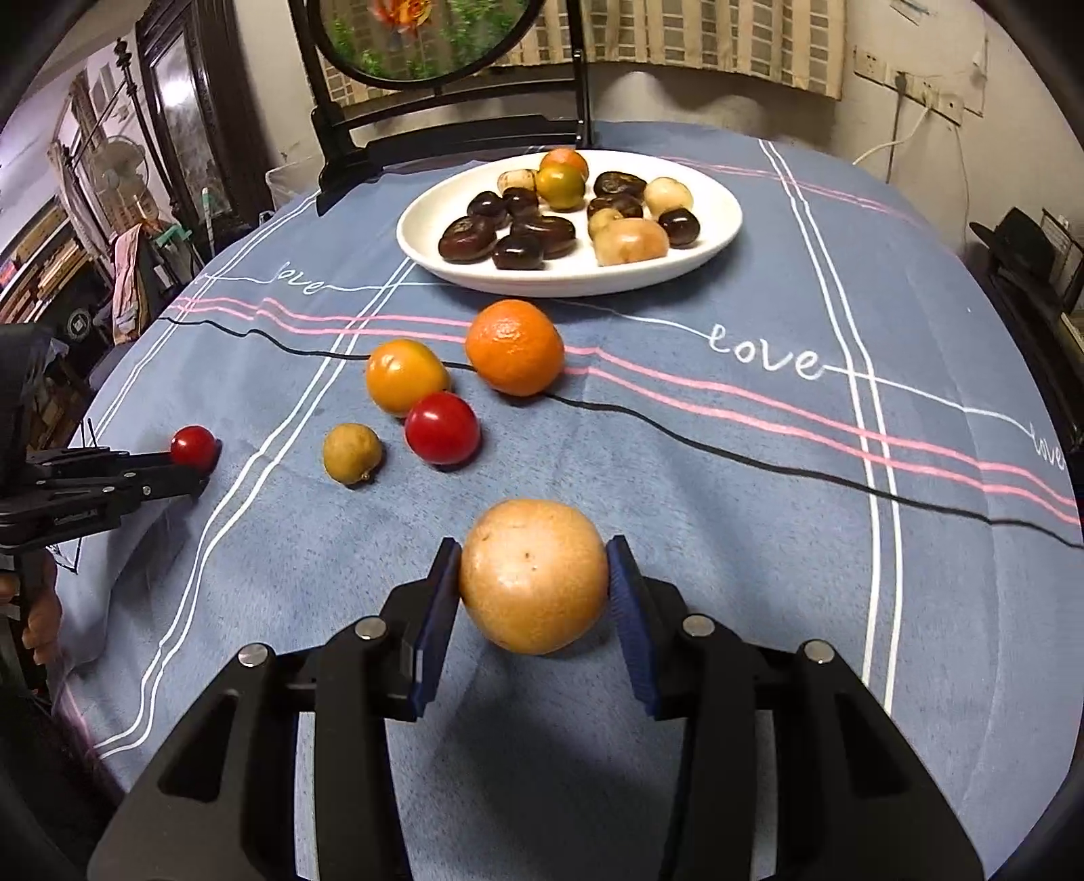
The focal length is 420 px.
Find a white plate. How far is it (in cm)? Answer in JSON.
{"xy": [570, 276], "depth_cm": 19.5}
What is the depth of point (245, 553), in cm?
16.0
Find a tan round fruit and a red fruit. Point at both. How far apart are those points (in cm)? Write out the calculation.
Tan round fruit: at (532, 570), depth: about 10.4 cm
Red fruit: at (442, 429), depth: about 16.7 cm
Difference in the image plane: about 5.4 cm
Depth difference = 16.7 - 10.4 = 6.3 cm
Straight-line distance = sqrt(difference in the image plane^2 + depth difference^2) = sqrt(5.4^2 + 6.3^2) = 8.3 cm
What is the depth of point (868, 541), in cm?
12.6
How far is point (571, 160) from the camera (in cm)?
29.6
